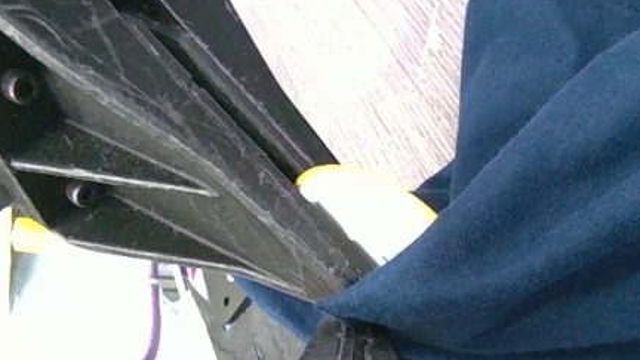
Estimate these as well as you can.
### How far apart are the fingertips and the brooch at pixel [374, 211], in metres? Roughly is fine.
0.04 metres

